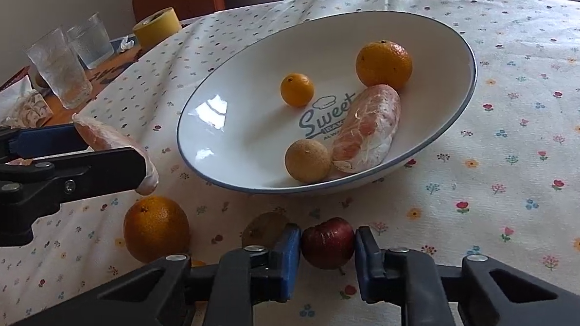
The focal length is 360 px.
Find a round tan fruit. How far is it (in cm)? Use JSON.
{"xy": [307, 161], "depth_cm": 19.8}
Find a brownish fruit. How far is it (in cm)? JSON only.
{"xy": [266, 226], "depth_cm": 16.3}
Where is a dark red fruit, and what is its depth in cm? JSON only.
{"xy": [327, 243], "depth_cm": 13.5}
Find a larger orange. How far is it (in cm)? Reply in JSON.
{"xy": [384, 64], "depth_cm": 24.4}
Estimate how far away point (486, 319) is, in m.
0.065
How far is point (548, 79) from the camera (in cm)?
23.6
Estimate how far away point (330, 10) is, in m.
0.419
